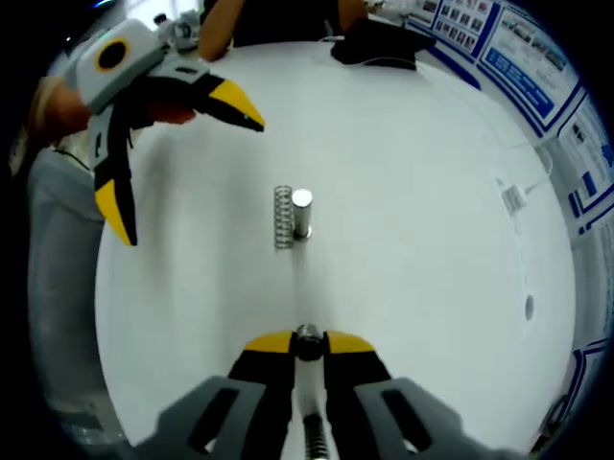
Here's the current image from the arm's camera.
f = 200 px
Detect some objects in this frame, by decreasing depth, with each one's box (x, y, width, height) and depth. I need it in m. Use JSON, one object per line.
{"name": "metal coil spring", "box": [273, 186, 21, 63], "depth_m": 0.166}
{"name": "silver metal cylinder", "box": [292, 189, 21, 51], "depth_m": 0.113}

